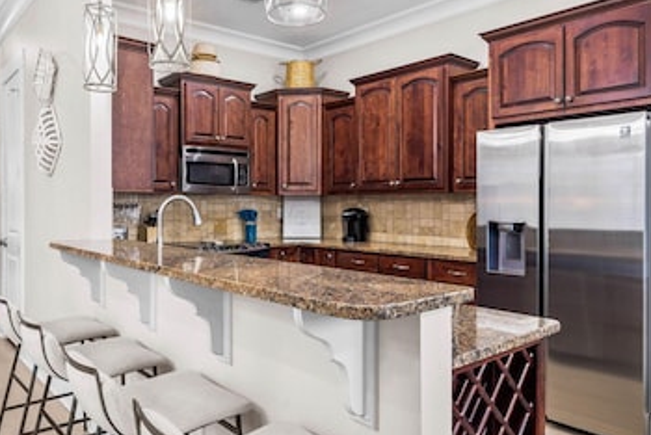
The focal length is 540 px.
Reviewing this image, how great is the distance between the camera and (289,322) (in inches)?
63.9

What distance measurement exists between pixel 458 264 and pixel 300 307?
2839mm

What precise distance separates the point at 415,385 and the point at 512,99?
8.44 feet

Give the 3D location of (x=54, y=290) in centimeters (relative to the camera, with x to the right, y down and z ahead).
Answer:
(-175, 47, 334)

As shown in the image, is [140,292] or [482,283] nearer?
[140,292]

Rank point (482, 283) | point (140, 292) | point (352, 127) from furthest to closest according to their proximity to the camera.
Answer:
point (352, 127), point (482, 283), point (140, 292)

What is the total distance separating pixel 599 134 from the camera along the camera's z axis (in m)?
2.93

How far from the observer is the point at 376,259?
4338mm

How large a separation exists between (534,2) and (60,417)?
4.19 metres

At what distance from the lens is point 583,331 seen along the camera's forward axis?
9.95 feet

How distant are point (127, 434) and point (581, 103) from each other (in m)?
2.84

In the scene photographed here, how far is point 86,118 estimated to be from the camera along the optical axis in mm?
2953

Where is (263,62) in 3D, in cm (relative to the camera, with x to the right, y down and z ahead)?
(-66, -161, 555)

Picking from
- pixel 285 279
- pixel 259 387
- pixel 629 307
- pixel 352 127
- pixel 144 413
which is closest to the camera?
pixel 144 413

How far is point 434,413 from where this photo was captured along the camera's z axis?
1.29 metres

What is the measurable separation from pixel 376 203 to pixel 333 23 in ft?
5.62

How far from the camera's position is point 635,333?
286 centimetres

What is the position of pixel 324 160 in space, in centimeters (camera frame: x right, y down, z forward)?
(-3, -54, 517)

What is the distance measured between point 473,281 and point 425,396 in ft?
8.69

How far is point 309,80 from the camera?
17.7ft

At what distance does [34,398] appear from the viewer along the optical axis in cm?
329

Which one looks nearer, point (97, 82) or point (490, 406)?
point (490, 406)
